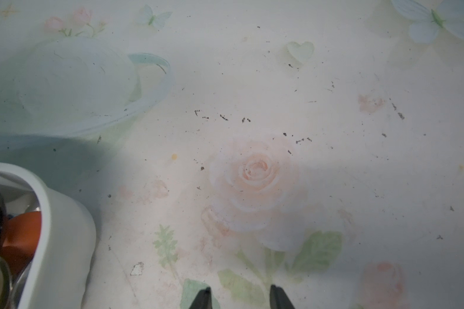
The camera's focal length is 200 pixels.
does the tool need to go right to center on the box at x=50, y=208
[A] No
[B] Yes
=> [A]
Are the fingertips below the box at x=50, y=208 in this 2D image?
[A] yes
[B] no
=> [A]
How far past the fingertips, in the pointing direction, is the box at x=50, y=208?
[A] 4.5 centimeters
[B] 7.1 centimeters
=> [A]
